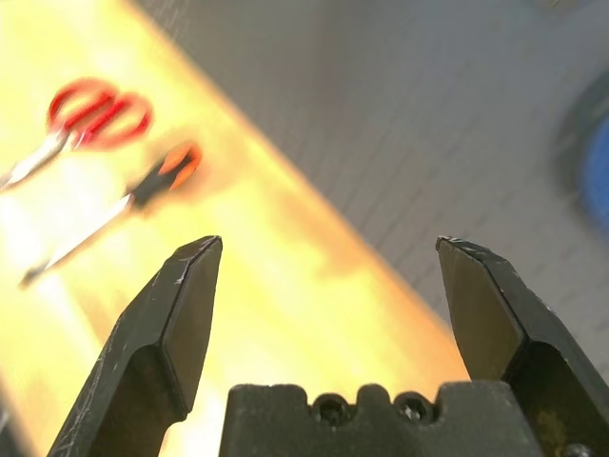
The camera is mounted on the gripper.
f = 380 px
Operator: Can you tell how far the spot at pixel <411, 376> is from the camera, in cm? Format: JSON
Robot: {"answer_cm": 30.3}
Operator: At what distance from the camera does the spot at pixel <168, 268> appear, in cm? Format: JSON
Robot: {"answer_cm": 9.8}
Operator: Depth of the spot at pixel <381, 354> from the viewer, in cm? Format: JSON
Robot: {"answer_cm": 30.8}
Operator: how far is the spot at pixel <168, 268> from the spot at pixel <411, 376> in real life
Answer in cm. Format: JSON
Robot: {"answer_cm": 26.3}
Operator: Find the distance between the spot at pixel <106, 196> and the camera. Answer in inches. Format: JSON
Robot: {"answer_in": 13.0}
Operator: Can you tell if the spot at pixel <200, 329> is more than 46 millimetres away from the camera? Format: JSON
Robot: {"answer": true}
